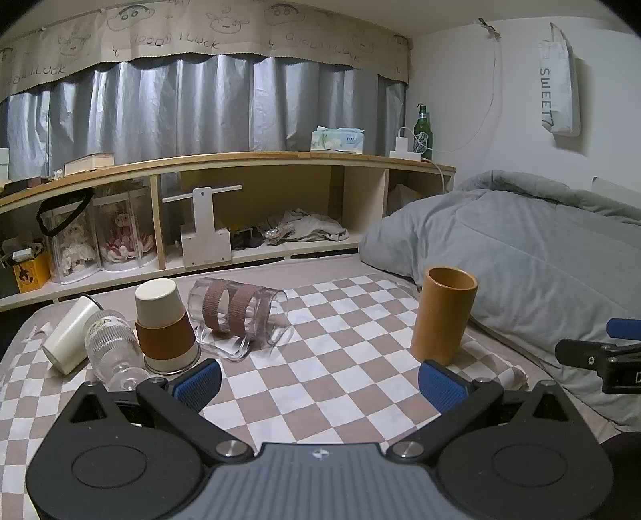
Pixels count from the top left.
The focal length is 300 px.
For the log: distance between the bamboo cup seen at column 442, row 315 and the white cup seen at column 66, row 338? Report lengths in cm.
49.2cm.
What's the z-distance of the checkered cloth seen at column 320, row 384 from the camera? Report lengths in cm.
34.6cm.
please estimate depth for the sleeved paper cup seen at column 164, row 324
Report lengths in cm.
32.0cm.
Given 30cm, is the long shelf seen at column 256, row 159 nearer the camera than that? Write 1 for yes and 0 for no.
0
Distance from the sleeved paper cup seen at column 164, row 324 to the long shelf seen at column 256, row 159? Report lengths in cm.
53.6cm.
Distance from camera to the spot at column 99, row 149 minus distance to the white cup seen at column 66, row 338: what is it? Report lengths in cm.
40.9cm.
